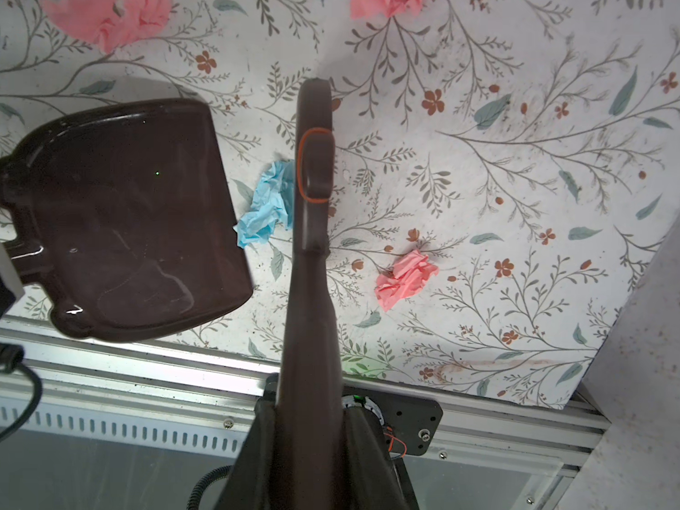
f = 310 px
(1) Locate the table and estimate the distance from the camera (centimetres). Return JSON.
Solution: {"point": [514, 186], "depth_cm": 28.7}
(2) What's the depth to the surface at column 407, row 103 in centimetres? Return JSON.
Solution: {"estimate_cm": 25.2}
